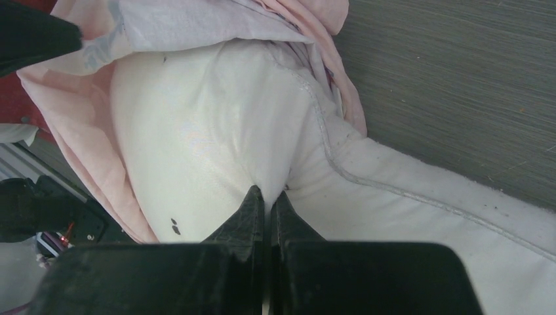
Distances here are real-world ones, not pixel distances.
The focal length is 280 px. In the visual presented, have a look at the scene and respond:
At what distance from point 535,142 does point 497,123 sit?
0.144 ft

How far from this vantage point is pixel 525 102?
1.134 ft

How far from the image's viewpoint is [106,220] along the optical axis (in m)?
0.509

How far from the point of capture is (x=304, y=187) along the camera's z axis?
157 millimetres

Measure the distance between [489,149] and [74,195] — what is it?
683 millimetres

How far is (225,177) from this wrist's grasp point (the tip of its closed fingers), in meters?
0.027

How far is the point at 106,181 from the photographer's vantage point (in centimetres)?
22.6

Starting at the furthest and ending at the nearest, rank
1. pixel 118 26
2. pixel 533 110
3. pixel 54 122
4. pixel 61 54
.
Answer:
pixel 533 110
pixel 54 122
pixel 118 26
pixel 61 54

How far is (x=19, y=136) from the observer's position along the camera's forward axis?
0.558 metres

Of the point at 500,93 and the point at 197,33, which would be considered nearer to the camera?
the point at 197,33

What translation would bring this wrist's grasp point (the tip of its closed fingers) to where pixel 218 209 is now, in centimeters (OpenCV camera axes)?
(-2.9, 0.9, 1.3)

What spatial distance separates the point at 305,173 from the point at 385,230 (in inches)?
2.06

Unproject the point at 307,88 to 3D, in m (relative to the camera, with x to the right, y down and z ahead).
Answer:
(0.019, -0.042, 0.165)

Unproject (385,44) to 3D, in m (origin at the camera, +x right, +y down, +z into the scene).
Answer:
(0.158, -0.167, 0.404)

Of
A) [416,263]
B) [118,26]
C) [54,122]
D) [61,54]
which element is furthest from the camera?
[54,122]

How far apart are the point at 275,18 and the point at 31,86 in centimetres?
17.9

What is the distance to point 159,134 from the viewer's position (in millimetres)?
189

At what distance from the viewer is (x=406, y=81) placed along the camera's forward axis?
38.9 cm

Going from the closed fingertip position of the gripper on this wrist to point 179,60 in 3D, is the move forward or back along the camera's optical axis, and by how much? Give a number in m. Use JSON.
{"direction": "forward", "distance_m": 0.038}

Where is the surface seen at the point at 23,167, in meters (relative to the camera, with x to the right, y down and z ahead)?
(-0.529, 0.013, 0.591)

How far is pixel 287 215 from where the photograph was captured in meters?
0.103

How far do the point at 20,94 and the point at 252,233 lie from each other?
1.889ft

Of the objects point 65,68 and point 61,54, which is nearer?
point 61,54

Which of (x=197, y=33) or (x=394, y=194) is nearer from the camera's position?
(x=394, y=194)

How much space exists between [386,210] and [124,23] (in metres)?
0.184

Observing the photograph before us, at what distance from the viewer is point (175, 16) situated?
17.0 centimetres

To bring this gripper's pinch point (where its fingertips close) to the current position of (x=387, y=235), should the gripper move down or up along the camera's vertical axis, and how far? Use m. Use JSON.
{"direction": "down", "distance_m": 0.022}
